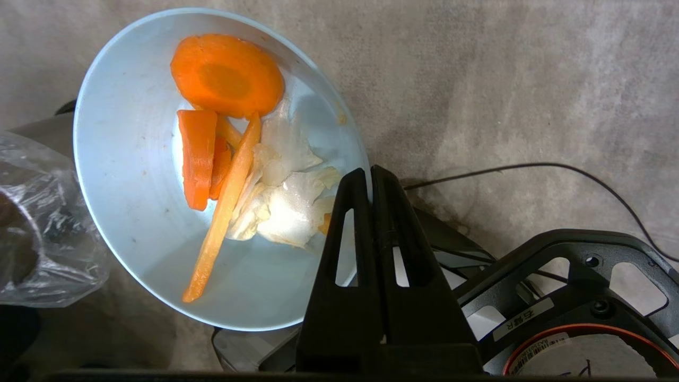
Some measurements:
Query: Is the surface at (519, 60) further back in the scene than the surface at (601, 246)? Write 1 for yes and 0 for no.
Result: 1
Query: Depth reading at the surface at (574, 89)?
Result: 64.0 centimetres
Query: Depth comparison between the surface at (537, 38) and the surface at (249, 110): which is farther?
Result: The surface at (537, 38)
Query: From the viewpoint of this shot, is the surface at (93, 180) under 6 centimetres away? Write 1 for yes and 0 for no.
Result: 0
